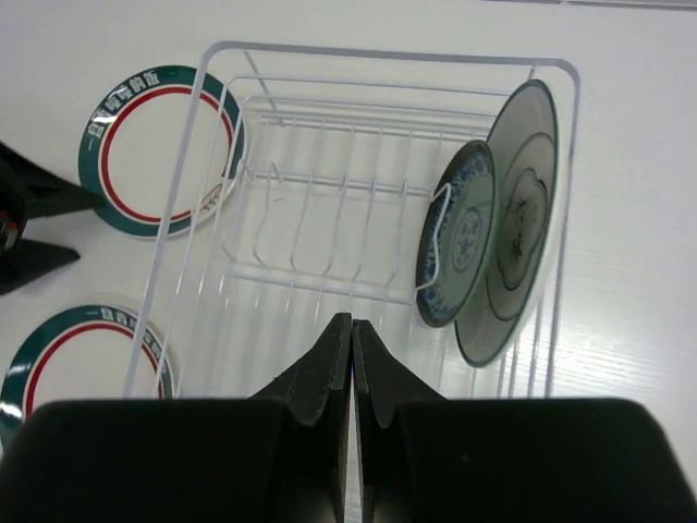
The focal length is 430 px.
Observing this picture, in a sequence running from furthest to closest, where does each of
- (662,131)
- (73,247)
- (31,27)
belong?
(31,27)
(73,247)
(662,131)

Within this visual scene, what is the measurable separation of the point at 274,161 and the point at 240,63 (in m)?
0.13

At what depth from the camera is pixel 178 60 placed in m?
0.51

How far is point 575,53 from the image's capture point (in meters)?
0.43

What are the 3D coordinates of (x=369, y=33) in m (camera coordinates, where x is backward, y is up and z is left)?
(-0.474, 0.260, -0.015)

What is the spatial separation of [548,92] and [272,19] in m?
0.38

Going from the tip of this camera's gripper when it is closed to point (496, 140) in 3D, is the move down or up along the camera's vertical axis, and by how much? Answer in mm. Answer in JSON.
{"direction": "up", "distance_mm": 126}

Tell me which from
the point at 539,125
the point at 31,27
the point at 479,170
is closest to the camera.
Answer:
the point at 539,125

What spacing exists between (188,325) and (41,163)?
281mm

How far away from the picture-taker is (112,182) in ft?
1.60

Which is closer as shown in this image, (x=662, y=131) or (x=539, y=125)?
(x=539, y=125)

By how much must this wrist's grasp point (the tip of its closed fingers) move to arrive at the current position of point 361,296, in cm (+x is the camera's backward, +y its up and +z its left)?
(-27.5, -0.8, -0.7)

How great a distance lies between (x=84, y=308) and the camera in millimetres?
447

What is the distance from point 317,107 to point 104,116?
0.851 feet

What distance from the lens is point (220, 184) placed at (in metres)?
0.47

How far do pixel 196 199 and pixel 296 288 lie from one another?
151 millimetres

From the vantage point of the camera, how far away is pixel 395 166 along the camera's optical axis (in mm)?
442

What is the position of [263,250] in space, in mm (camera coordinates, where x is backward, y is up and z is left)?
(-449, 18, 98)

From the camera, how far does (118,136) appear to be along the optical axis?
49.7 centimetres

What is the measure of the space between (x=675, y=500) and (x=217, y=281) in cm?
45.4

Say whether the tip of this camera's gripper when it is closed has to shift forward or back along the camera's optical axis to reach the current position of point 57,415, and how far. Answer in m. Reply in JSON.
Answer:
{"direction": "back", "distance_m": 0.116}

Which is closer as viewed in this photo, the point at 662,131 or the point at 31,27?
the point at 662,131

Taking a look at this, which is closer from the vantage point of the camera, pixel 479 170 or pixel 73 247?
pixel 479 170

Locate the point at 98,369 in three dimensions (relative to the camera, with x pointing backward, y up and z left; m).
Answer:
(-0.448, -0.109, 0.273)

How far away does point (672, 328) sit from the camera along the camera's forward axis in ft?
1.24

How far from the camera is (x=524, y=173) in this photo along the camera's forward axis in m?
0.31

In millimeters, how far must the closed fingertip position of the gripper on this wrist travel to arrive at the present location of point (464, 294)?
171
